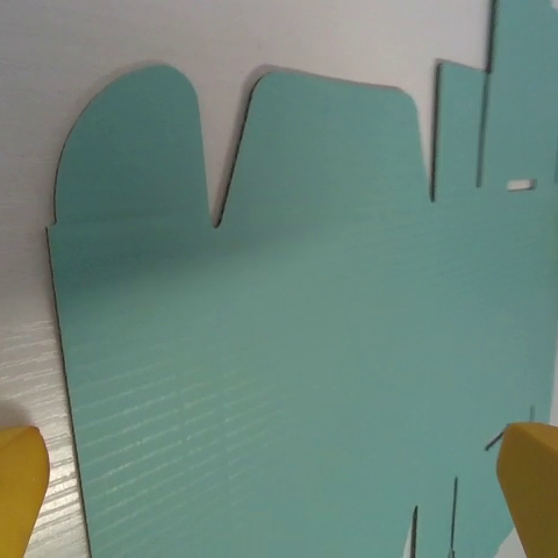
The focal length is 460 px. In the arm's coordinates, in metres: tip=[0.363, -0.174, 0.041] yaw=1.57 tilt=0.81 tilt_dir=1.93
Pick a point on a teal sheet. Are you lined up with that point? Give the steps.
Teal sheet: at (302, 349)
Going straight down, the gripper lands at: (185, 397)
Offset right in the picture ~ 0.042 m
Offset up in the picture ~ 0.003 m
Picture right, in the arm's axes = (cos(yaw), sin(yaw)) = (cos(1.57), sin(1.57)) = (0.001, 1.000)
Picture up, in the arm's axes = (-sin(yaw), cos(yaw)) = (-1.000, 0.001)
Move = offset right * picture right + offset up * picture up = 0.042 * (0.001, 1.000) + 0.003 * (-1.000, 0.001) = (-0.003, 0.042) m
Goal = tip + move = (0.363, -0.174) + (-0.003, 0.042) = (0.360, -0.132) m
Length of the move = sqrt((-0.003)**2 + 0.042**2) = 0.042 m
Lined up (within 0.02 m)? 0.042 >= 0.02, so no
